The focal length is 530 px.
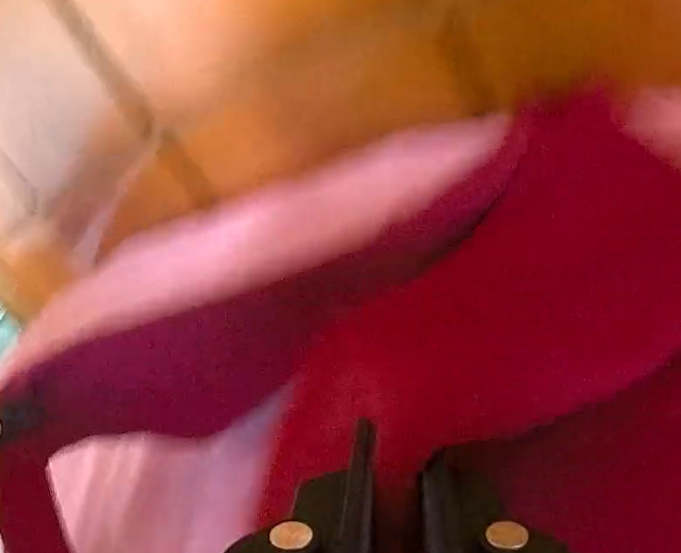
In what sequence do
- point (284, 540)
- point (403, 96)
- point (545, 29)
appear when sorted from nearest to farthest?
1. point (284, 540)
2. point (545, 29)
3. point (403, 96)

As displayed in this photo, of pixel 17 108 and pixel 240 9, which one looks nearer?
pixel 240 9

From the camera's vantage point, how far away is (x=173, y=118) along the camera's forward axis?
59.2cm

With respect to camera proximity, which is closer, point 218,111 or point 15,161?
point 218,111

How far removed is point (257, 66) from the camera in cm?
51.2

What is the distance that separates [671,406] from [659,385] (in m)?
0.011

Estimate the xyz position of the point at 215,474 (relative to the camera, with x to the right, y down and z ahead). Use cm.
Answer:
(-8.0, 12.2, 31.1)

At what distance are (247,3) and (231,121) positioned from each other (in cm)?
14.6

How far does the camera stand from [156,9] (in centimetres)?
48.5

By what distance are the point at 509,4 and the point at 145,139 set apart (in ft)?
1.494

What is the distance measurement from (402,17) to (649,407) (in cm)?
37.9

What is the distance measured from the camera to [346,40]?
46.5 cm

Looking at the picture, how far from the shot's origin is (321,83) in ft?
1.661

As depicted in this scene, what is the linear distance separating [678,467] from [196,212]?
0.637 meters

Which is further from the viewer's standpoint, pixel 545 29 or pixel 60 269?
pixel 60 269

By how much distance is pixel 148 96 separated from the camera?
57.6 cm

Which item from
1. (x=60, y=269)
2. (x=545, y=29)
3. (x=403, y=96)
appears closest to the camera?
(x=545, y=29)

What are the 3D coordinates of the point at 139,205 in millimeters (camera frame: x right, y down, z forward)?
(-287, -103, 721)

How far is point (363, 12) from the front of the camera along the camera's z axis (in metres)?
0.438

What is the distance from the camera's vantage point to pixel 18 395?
268 mm

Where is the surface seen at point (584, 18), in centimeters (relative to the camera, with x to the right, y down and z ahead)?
(19.8, -22.0, 37.7)

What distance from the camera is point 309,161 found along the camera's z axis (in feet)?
1.913

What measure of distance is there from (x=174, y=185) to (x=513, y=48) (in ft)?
1.477
